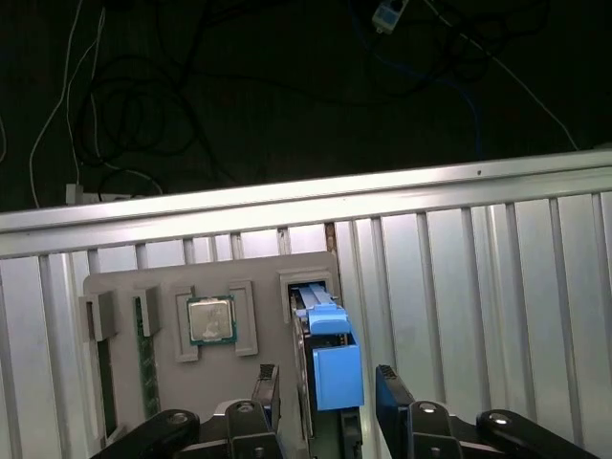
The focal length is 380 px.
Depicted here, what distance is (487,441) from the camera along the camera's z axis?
102 mm

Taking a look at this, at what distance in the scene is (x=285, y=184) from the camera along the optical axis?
320 millimetres

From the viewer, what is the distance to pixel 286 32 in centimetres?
113.8

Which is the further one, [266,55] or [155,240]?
[266,55]

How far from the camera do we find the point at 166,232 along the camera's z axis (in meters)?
0.315

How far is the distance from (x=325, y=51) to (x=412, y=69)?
10.82 inches

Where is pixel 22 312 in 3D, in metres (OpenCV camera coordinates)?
(-0.234, 0.064, 0.308)

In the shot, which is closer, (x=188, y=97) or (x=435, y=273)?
(x=435, y=273)

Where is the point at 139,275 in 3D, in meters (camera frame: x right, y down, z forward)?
(-0.136, 0.033, 0.306)

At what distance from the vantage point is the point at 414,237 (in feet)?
1.067

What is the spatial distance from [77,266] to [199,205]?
0.369ft

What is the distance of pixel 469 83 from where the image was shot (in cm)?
117.7

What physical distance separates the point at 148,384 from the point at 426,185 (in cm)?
27.7

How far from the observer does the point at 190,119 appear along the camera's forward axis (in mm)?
1132

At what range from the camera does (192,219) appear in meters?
0.317

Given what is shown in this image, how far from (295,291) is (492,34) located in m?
1.272

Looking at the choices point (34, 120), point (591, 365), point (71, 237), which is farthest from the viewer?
point (34, 120)

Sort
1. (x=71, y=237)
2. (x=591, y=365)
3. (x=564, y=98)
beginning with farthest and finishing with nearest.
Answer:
(x=564, y=98), (x=591, y=365), (x=71, y=237)

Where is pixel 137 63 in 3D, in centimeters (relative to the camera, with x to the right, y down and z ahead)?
(-50.8, -51.5, 112.7)

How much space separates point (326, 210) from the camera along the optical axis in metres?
0.322

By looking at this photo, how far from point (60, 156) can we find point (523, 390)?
1.275 meters

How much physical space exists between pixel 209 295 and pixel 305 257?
0.273 feet

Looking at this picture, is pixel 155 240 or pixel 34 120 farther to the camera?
pixel 34 120
